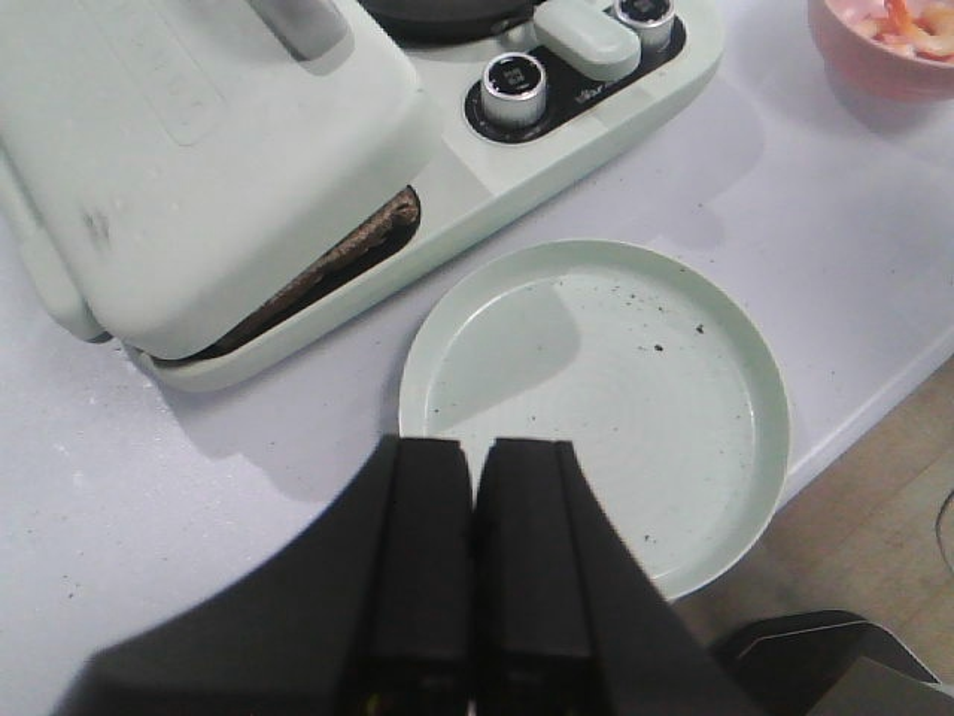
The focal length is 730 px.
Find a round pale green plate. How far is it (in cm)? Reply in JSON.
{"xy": [594, 343], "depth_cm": 38.3}
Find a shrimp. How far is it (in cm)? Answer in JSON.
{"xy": [929, 33], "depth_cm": 45.4}
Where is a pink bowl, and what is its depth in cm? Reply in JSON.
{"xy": [862, 60], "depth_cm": 40.8}
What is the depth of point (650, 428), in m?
0.361
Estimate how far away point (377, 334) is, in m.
0.395
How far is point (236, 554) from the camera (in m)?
0.348
